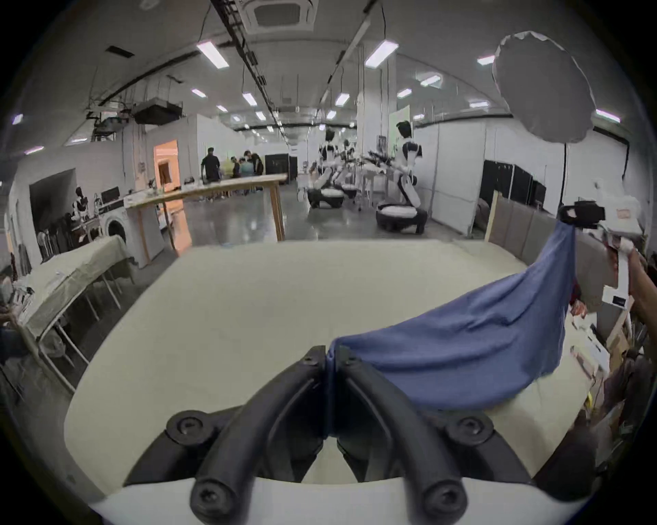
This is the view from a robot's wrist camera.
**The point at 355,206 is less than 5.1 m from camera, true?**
yes

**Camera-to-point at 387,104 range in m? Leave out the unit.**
4.27

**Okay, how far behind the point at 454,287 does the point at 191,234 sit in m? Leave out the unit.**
2.00

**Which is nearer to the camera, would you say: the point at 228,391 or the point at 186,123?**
point at 228,391

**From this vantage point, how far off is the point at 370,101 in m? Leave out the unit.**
4.26

